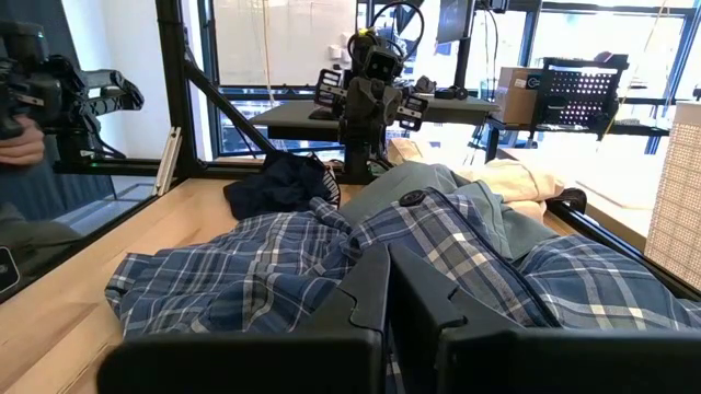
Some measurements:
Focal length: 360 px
distance camera the spot at x=418, y=302
Use a full sentence.
In camera coordinates, the spot at x=418, y=302 has a depth of 7.0 centimeters.
the depth at the spot at x=126, y=66? Use a full sentence.
In this image, the depth of the spot at x=126, y=66 is roughly 285.3 centimeters.
the depth at the spot at x=67, y=201? Use a full sentence.
Along the camera's viewing axis, the spot at x=67, y=201 is 253.3 centimeters out.
